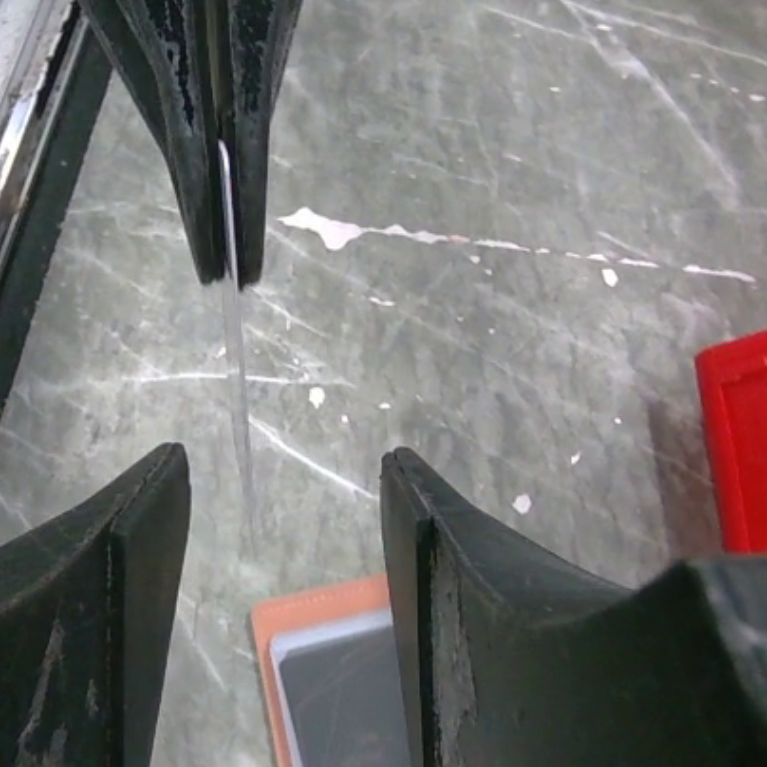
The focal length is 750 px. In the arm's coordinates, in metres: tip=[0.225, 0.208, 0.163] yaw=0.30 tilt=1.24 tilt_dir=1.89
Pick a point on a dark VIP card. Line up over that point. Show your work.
Dark VIP card: pixel (342, 680)
Spot straight below the gripper: (320, 552)
Error right in the image ≈ 0.008 m
Error up in the image ≈ -0.048 m
Image right, in the arm's axes = (cos(yaw), sin(yaw)) = (cos(0.30), sin(0.30)) = (0.955, 0.296)
Image up, in the arm's axes = (-sin(yaw), cos(yaw)) = (-0.296, 0.955)
Move = error right × image right + error up × image up = 0.008 × (0.955, 0.296) + (-0.048) × (-0.296, 0.955) = (0.022, -0.043) m
New position = tip + move = (0.225, 0.208) + (0.022, -0.043) = (0.247, 0.165) m
Distance to move = √(0.022² + (-0.043)²) = 0.048 m
Lined up to begin with (within 0.02 m)? 0.048 ≥ 0.02, so no
